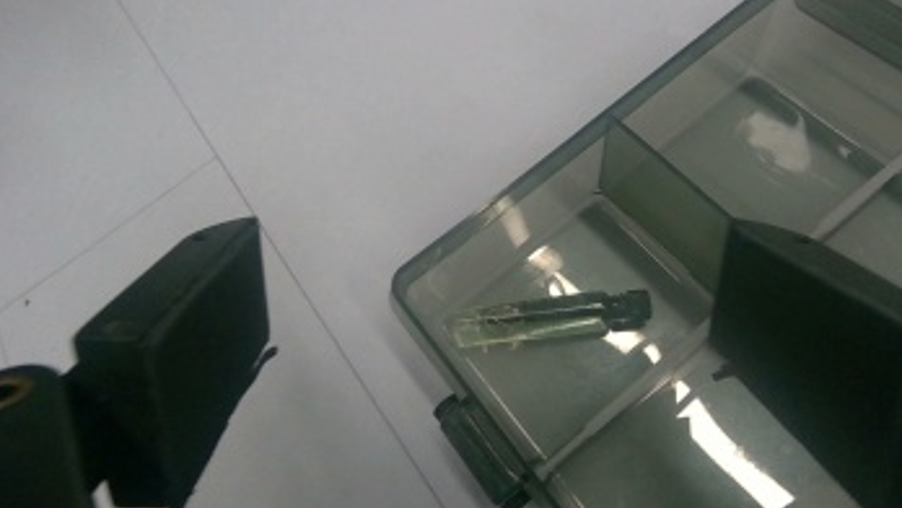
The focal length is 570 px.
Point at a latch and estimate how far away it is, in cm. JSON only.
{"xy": [478, 447], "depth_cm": 11.7}
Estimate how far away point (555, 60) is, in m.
0.189
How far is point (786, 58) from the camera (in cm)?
16.9
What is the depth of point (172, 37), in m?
0.228
